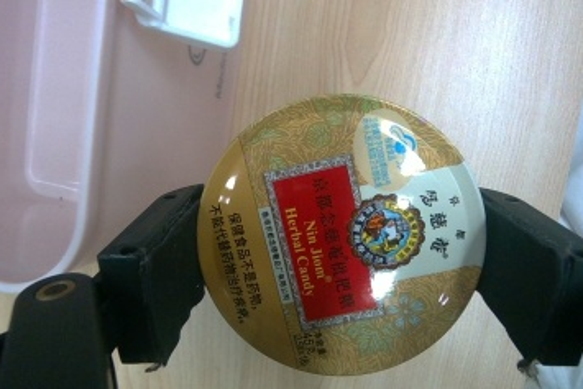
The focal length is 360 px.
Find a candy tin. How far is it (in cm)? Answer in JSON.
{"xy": [342, 220], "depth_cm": 8.3}
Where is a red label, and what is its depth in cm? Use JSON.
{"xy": [316, 192], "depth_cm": 8.3}
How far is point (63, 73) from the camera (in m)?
0.24
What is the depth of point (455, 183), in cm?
8.4
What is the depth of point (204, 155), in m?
0.18
